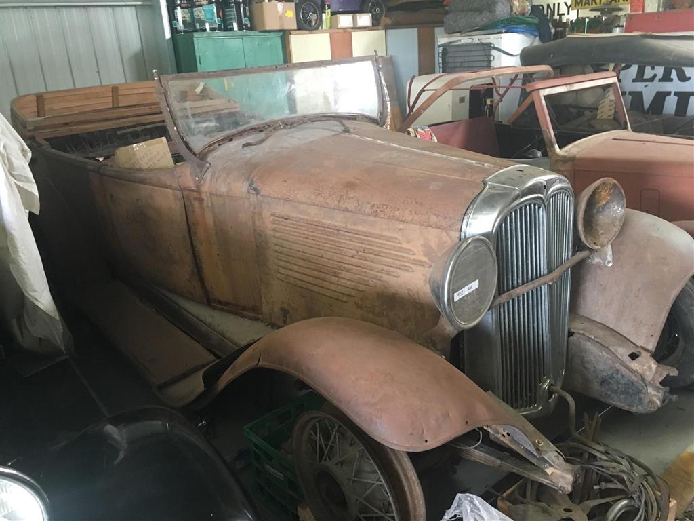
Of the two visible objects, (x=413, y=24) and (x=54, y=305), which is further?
(x=413, y=24)

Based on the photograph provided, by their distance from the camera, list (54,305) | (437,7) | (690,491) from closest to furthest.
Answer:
1. (690,491)
2. (54,305)
3. (437,7)

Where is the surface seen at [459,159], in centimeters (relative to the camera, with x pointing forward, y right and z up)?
(228, 47, 42)

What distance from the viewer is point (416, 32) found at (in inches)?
371

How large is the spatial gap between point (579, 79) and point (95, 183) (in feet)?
11.9

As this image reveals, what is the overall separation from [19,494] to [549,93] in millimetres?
4117

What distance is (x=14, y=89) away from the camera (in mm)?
6559

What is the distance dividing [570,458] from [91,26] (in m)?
7.36

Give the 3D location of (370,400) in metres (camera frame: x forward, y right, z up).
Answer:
(1.55, 0.07, -0.39)

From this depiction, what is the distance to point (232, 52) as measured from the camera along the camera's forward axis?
24.1 ft

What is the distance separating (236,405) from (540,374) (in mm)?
1525

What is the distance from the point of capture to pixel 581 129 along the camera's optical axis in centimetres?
462

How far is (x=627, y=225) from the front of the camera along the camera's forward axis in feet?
8.21

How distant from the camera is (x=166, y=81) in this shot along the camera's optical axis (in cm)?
257

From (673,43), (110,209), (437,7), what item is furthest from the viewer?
(437,7)

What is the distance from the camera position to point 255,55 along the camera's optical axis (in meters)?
7.70

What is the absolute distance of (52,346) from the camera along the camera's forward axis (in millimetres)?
2932

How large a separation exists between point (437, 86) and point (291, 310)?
4752 millimetres

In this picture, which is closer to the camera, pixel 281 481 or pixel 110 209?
pixel 281 481

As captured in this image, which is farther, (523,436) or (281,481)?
(281,481)

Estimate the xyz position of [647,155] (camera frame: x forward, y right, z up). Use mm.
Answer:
(4004, 2187, 767)

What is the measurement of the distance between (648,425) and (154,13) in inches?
291

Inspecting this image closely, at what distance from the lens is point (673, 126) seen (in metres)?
5.30
